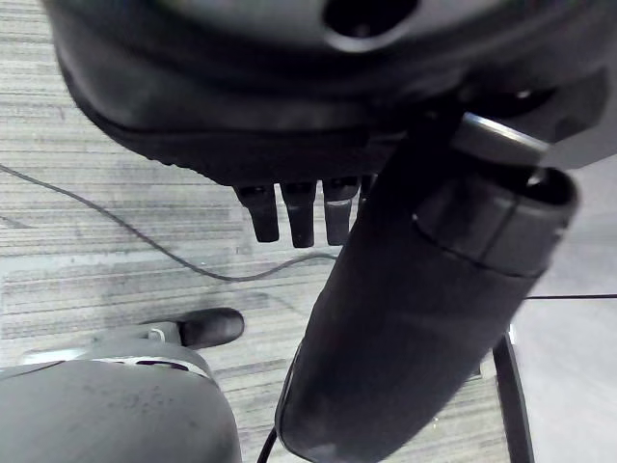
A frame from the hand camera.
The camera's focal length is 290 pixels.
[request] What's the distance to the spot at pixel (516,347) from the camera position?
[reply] 0.678 m
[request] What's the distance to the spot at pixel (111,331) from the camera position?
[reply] 0.552 m
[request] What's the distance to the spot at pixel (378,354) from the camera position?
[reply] 0.070 m
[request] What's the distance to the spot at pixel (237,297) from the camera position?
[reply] 0.623 m
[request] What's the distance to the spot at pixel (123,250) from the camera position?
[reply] 0.570 m
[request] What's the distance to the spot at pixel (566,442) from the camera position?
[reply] 0.572 m
